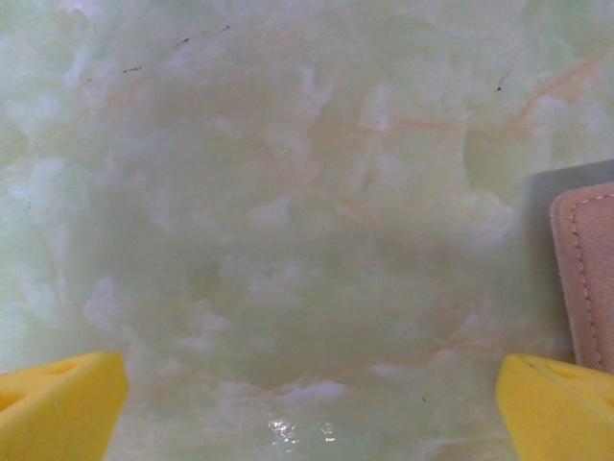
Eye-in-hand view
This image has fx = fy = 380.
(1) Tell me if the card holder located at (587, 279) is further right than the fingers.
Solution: yep
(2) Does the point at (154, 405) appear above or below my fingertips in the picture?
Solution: below
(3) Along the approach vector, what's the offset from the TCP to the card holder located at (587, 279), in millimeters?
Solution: 6
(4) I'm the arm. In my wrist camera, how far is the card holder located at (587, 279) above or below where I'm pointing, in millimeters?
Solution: up 18
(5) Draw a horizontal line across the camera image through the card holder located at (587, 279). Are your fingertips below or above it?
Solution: below
